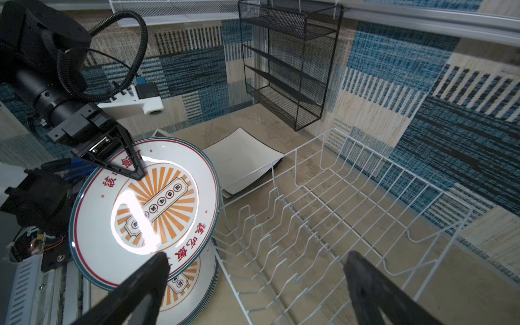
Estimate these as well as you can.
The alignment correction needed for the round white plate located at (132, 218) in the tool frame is 18 centimeters to the left and 10 centimeters down.
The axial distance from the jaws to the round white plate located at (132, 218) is 14 centimeters.
